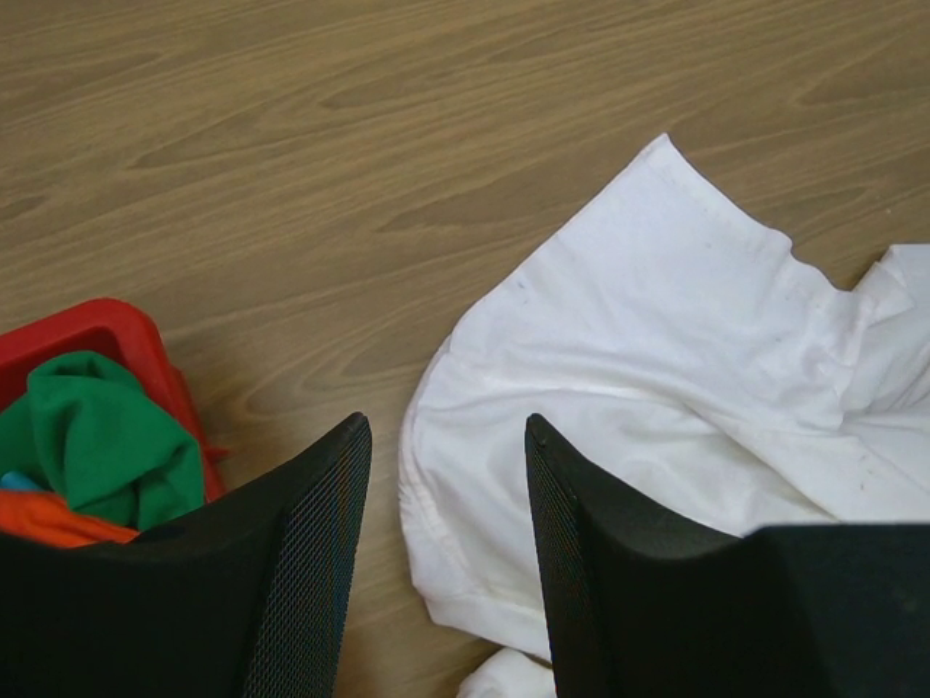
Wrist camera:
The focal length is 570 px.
Pushing the cloth seen at (753, 393) from its right side in the image, would it travel toward the edge or the middle of the photo?
Answer: the middle
If you counted objects on each side of the photo's vertical midline, which side's count, left or right, would include the red basket seen at (111, 327)?
Answer: left
